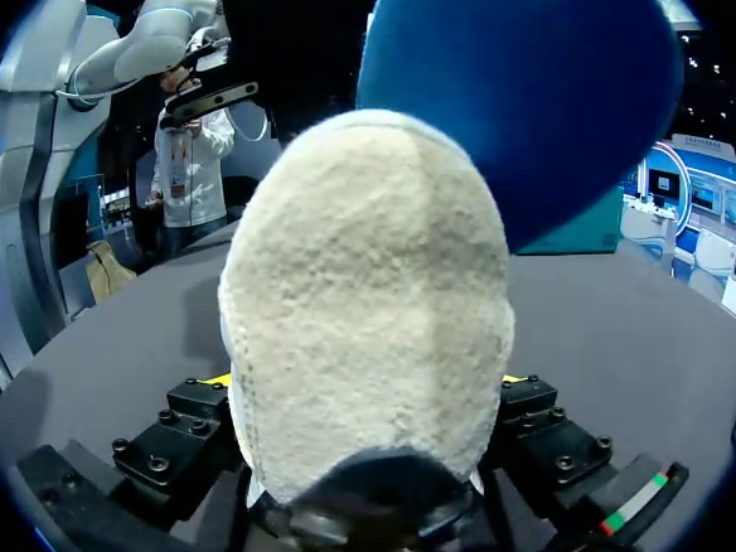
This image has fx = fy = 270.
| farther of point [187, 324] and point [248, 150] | Point [248, 150]. |
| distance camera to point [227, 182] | 226.1 cm. |
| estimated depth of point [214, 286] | 28.2 cm. |
